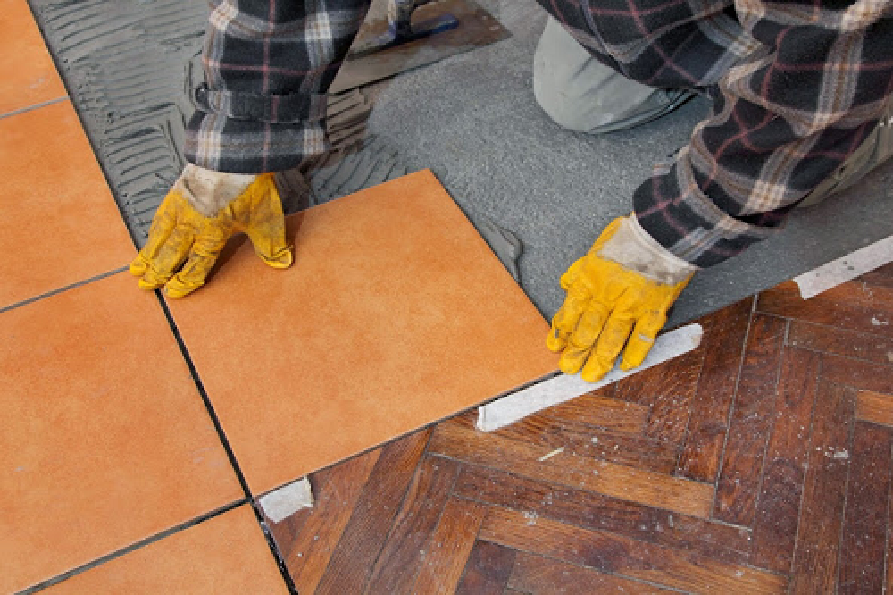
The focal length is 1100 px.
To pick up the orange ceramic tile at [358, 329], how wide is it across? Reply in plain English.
Probably around 0.41 m.
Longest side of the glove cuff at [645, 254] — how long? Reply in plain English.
About 0.10 m.
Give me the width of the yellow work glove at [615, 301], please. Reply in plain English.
About 0.13 m.
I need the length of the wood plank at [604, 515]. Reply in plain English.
Around 0.34 m, longest side.
